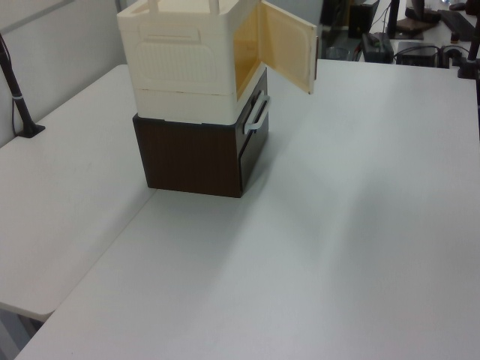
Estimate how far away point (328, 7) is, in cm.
91.7
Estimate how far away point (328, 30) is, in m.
0.964
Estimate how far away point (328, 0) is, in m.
0.906
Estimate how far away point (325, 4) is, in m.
0.913
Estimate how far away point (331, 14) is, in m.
0.920
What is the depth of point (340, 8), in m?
0.941
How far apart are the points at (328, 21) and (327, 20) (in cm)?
0.2
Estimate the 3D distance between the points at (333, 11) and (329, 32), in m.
0.064
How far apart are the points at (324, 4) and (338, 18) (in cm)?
14.2
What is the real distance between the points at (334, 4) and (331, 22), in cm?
3.8
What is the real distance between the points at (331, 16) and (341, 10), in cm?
12.4
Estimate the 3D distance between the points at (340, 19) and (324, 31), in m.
0.101
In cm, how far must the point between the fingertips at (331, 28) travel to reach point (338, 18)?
4.3
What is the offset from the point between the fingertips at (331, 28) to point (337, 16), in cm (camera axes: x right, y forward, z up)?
1.8, 2.1, 3.4
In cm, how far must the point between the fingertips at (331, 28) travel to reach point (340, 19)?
4.4
